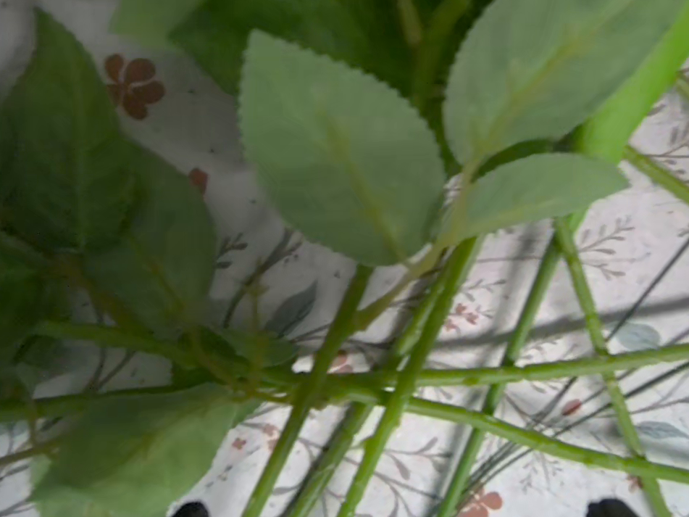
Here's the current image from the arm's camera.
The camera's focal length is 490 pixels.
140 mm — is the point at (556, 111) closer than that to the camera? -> Yes.
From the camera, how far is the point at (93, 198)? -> 129 mm.
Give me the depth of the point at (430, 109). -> 101 mm.
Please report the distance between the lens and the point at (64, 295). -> 138 mm.
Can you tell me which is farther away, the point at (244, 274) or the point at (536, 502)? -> The point at (536, 502).
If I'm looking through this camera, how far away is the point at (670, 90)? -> 158 mm.
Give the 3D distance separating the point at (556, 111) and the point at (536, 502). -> 138 mm.
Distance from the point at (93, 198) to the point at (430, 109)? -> 86 mm.
